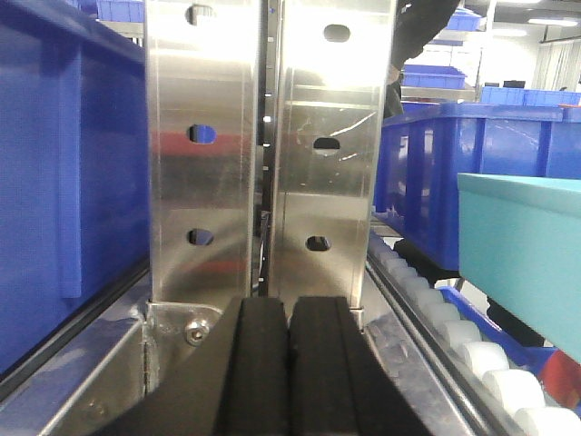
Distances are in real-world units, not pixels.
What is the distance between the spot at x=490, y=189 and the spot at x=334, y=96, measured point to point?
Somewhere around 227 mm.
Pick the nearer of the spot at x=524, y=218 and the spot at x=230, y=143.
Closer: the spot at x=230, y=143
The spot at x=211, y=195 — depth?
Somewhere near 210 mm.
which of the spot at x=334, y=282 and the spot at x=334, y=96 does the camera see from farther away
Looks like the spot at x=334, y=282.
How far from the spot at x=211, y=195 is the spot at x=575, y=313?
It comes to 227 mm.
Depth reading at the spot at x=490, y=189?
Around 370 mm.
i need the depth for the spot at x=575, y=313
About 268 mm.
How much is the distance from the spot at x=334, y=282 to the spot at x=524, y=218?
166 mm
